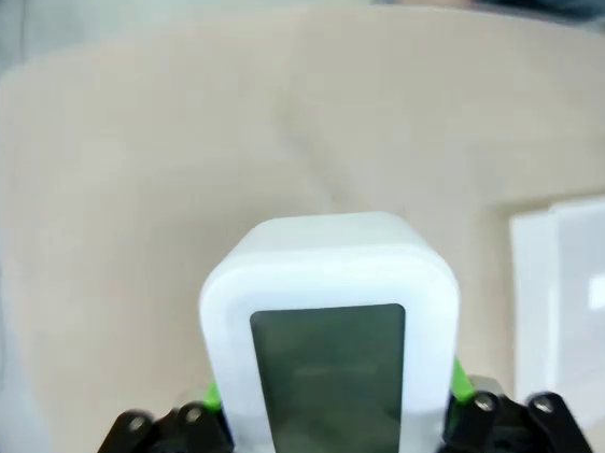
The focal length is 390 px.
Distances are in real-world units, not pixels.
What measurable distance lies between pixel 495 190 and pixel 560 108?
5.02 inches

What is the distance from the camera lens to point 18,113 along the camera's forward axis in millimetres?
288

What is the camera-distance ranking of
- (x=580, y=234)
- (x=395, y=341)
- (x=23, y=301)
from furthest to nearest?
1. (x=580, y=234)
2. (x=23, y=301)
3. (x=395, y=341)

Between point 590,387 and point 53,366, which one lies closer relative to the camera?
point 53,366

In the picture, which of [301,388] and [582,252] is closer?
[301,388]

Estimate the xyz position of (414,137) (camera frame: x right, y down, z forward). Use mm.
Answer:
(95, -76, 316)

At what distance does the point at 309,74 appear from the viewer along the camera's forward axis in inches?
12.10

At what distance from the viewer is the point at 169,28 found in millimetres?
296

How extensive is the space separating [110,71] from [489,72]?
1.129ft

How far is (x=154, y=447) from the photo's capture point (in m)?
0.09

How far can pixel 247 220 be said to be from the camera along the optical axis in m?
0.31

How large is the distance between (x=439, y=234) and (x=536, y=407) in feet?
0.80

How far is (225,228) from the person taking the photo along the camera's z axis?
0.30 m

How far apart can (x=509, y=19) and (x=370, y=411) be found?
1.302 feet

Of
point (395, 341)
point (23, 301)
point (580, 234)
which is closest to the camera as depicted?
point (395, 341)

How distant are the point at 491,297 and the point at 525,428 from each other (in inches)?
10.64

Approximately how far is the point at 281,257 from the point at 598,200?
406 mm

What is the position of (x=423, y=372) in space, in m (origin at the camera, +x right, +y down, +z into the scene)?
(0.031, 0.037, 0.092)

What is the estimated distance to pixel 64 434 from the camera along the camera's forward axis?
0.967ft

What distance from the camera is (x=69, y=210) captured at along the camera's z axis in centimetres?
29.5

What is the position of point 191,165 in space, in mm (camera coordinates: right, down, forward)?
(-89, -49, 302)

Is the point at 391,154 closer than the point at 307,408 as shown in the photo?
No

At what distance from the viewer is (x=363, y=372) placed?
0.305 feet
